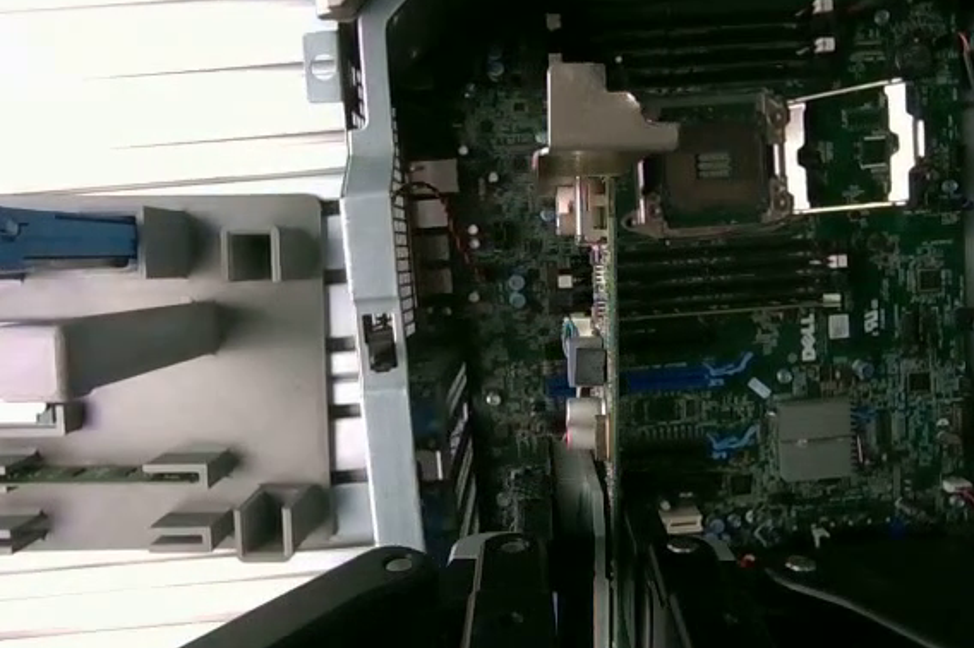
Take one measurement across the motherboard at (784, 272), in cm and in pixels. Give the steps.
Real span ≈ 28.6 cm
Edge pixels: (454, 278), (962, 270)
Span in the image = sqrt((962 - 454)^2 + (278 - 270)^2) = 508 px
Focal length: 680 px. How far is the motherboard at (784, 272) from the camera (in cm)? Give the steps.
Depth = focal length * real span / span in the image = 680 * 28.6 / 508 = 38.3 cm
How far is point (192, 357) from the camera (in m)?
0.364
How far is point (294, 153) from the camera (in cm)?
38.6
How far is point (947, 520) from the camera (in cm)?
39.2
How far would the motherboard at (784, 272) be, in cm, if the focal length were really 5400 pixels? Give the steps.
Depth = focal length * real span / span in the image = 5400 * 28.6 / 508 = 304.0 cm
